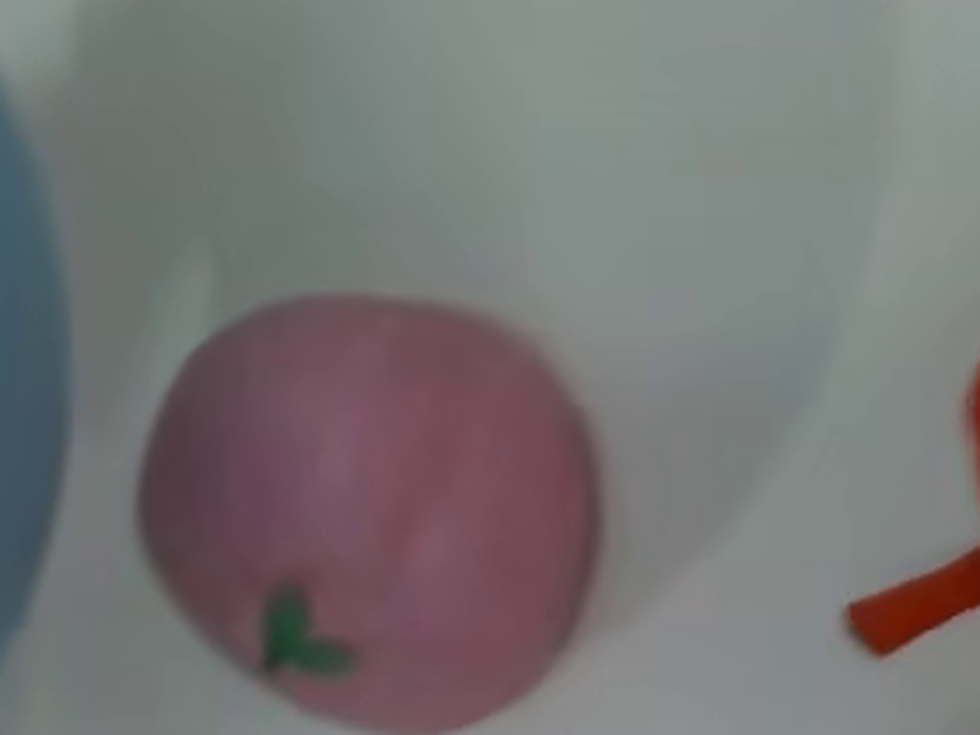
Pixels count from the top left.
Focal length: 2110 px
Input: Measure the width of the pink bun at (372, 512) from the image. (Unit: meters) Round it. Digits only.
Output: 0.07
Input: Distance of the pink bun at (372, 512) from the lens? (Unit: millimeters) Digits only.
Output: 279
